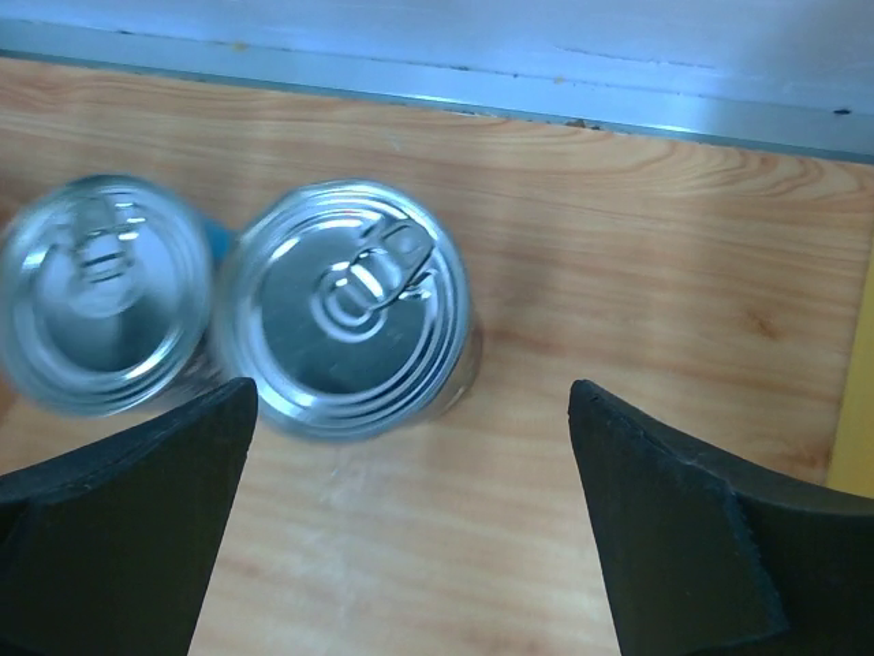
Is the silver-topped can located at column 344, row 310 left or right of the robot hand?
left
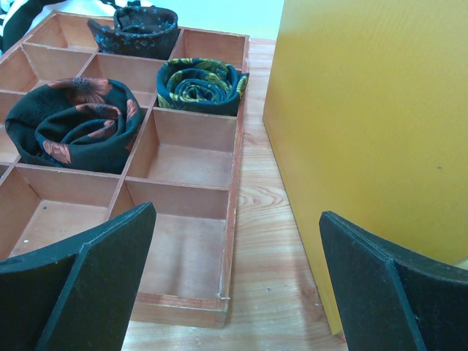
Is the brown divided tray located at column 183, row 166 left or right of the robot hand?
left
